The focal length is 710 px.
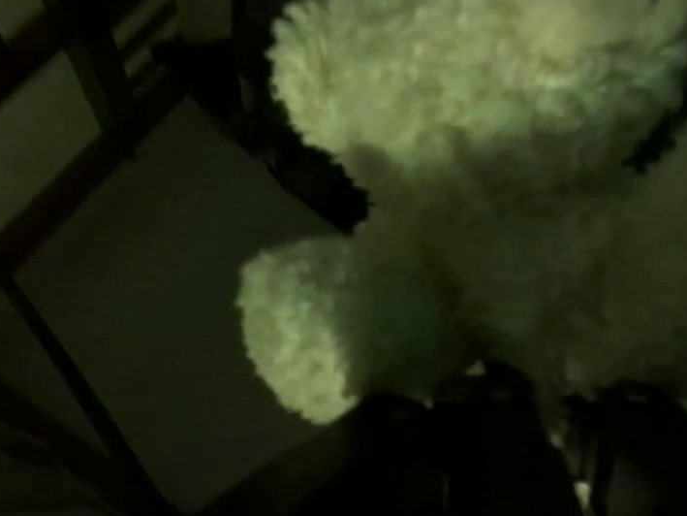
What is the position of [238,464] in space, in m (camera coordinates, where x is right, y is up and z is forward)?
(-0.211, -0.419, 1.447)

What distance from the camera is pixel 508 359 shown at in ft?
0.473

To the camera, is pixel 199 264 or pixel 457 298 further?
pixel 199 264

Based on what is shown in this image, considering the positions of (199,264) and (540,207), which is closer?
(540,207)

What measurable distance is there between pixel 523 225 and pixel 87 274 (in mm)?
1497

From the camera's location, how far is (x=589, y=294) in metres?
0.137

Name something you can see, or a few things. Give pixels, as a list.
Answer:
- fluffy stuffed bear (524,192)

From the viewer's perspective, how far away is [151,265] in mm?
1542

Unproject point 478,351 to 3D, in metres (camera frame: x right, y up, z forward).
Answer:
(0.029, -0.020, 0.151)

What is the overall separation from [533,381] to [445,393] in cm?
1.8

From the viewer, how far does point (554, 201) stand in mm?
140

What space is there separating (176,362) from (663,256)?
4.731 ft

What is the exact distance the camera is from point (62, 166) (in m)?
1.502

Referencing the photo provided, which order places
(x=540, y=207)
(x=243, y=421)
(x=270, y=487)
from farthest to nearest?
(x=243, y=421) > (x=540, y=207) > (x=270, y=487)

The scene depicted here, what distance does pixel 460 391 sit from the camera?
0.457 ft

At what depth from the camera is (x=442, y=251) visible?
0.148 metres

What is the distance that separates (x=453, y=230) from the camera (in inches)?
5.76

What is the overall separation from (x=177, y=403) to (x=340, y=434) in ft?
4.670
